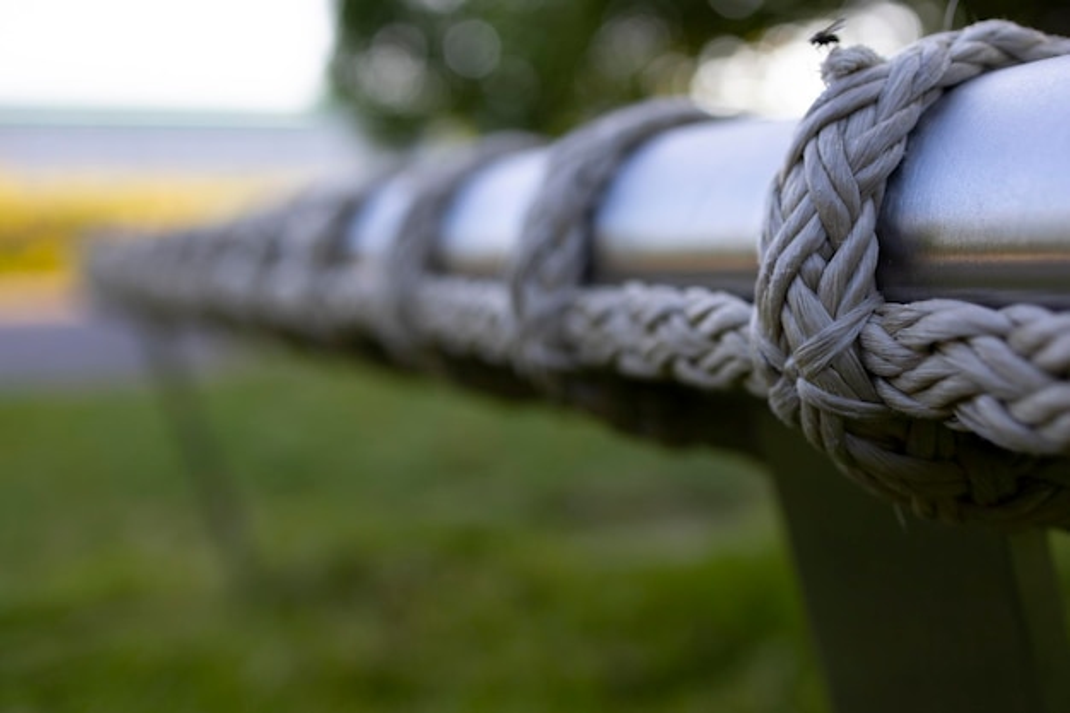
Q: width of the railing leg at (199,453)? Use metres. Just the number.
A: 0.04
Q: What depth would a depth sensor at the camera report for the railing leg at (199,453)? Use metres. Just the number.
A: 2.27
